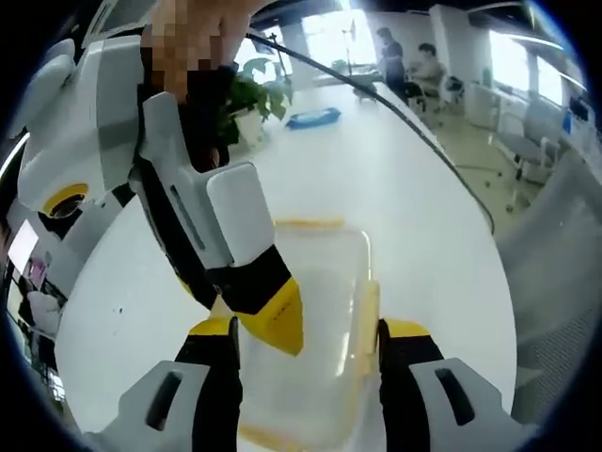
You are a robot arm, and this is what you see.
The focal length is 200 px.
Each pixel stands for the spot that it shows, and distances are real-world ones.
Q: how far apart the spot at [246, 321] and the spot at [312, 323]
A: Roughly 0.124 metres
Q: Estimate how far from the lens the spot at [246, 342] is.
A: Roughly 0.177 metres
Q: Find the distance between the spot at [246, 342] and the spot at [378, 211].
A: Roughly 0.234 metres
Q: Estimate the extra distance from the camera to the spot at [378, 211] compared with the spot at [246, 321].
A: Roughly 0.193 metres
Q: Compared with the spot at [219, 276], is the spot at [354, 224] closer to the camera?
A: No
